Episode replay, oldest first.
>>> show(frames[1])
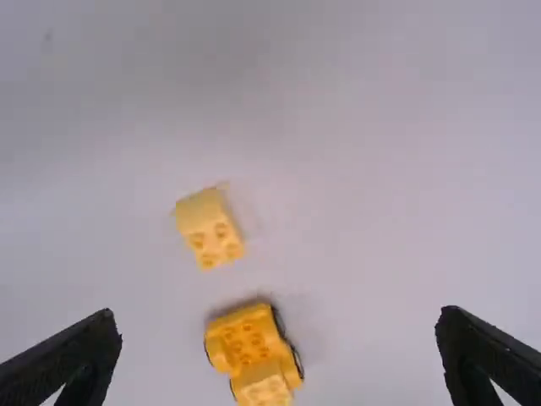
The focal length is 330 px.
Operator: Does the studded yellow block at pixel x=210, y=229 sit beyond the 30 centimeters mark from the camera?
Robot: no
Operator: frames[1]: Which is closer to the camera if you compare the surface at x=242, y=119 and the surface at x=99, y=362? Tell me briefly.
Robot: Looks like the surface at x=99, y=362.
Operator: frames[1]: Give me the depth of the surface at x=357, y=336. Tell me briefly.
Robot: 29.8 centimeters or so.
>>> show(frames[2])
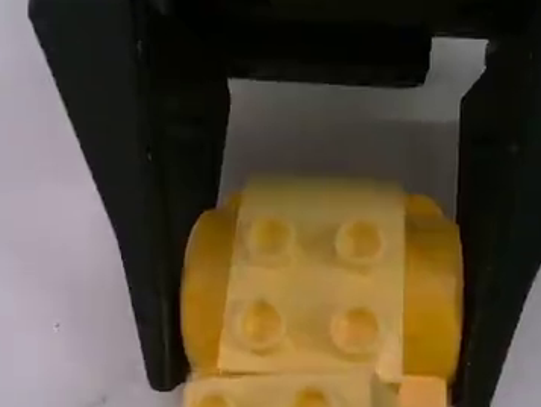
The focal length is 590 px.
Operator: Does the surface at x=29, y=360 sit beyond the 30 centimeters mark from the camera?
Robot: no
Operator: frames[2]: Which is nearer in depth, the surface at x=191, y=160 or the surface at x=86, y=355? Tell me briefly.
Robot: The surface at x=191, y=160 is closer to the camera.
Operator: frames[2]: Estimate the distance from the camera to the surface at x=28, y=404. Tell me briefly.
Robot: Depth: 14.3 centimeters.
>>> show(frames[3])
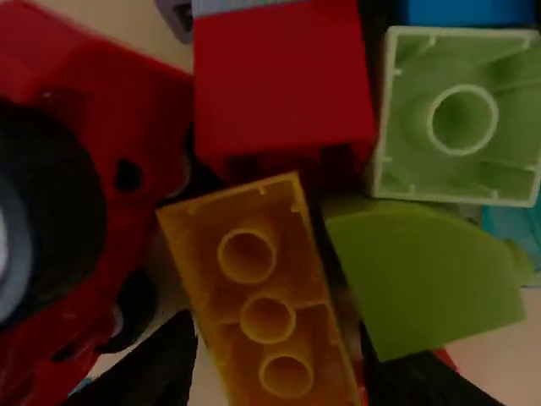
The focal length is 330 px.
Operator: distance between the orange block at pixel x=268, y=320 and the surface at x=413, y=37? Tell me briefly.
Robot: Approximately 6.6 centimeters.
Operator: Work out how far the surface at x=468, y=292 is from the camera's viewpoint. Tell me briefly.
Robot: Maybe 6.5 centimeters.
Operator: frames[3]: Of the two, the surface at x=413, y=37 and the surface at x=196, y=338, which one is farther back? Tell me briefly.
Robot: The surface at x=196, y=338, I'd say.
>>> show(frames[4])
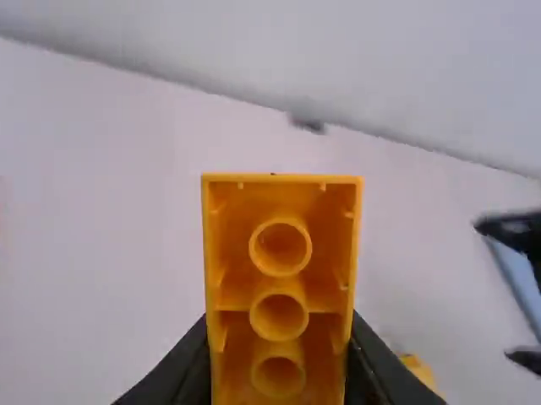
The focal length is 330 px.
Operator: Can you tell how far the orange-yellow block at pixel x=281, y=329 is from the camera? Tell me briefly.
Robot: That's 7.4 centimeters.
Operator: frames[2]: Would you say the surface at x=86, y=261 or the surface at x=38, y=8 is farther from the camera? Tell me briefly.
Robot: The surface at x=86, y=261 lies farther out.
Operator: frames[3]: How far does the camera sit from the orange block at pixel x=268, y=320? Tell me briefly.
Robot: 7.8 centimeters, roughly.
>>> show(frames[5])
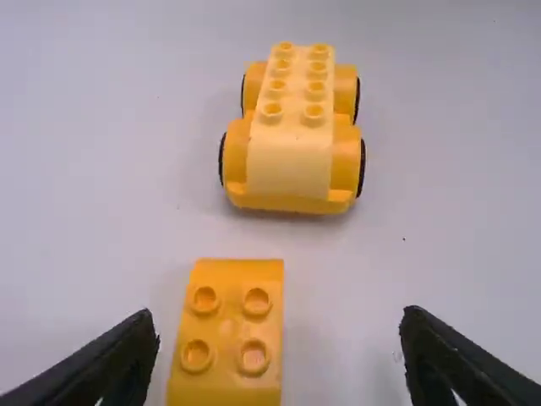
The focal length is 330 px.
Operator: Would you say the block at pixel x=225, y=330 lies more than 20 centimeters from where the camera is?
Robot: no
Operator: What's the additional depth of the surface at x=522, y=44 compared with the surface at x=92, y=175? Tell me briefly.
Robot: Roughly 7.2 centimeters farther from the camera.
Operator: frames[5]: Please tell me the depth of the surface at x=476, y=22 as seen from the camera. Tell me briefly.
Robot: Estimated at 26.1 centimeters.
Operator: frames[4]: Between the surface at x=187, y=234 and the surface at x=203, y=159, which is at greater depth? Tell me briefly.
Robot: That's the surface at x=203, y=159.
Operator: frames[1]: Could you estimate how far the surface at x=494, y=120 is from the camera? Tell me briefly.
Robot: I'd estimate 23.1 centimeters.
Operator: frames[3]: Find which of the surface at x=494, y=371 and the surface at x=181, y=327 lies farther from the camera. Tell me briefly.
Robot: Farther: the surface at x=494, y=371
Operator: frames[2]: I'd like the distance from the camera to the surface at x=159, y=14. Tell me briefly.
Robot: 10.7 centimeters from the camera.
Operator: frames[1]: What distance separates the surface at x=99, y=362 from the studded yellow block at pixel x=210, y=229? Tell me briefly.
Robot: ~12.4 centimeters
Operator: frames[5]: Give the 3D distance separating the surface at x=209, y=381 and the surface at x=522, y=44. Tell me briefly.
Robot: It's about 29.8 centimeters.
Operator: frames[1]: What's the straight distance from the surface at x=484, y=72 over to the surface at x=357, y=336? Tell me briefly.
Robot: Roughly 23.1 centimeters.
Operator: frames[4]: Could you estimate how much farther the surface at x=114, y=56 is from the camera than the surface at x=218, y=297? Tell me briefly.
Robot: Something like 33.8 centimeters.
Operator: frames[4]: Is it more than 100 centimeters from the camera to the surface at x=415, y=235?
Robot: no
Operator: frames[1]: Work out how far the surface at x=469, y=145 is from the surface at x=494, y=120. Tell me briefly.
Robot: Somewhere around 2.3 centimeters.
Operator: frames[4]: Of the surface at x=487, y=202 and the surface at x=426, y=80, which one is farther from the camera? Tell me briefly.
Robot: It would be the surface at x=487, y=202.
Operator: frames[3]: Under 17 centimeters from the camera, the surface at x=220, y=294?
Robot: yes
